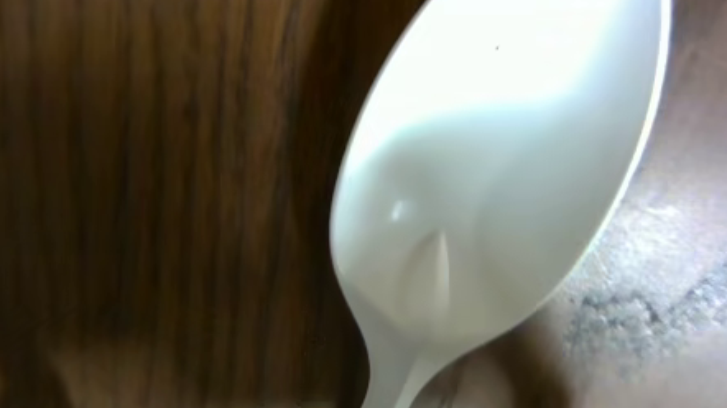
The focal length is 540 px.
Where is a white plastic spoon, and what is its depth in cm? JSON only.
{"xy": [499, 137], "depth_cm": 7.5}
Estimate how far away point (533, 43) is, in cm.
7.0
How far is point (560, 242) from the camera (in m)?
0.079
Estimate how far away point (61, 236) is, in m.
0.085
